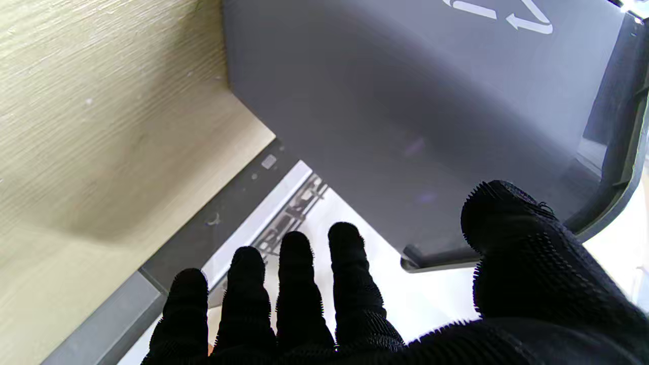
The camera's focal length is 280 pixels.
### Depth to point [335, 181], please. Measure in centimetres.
25.6

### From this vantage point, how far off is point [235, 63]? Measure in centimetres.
23.7

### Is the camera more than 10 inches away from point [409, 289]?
Yep.

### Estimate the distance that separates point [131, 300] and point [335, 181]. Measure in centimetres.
35.7

